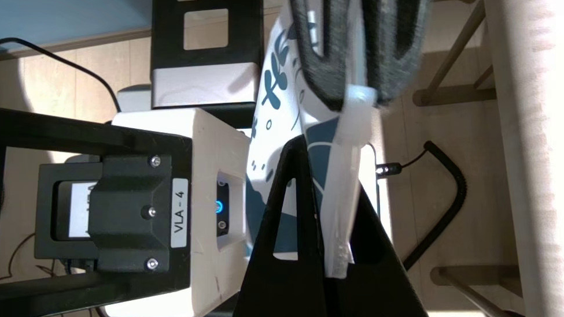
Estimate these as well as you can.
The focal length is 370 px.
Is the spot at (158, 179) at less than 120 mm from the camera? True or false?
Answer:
False
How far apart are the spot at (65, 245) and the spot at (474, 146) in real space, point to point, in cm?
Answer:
87.4 cm
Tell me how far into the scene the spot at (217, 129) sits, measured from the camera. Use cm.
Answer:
29.2 cm
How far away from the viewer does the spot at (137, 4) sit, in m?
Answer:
1.036 m
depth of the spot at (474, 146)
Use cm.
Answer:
90.6 cm
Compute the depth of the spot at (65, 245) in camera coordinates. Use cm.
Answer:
44.9 cm
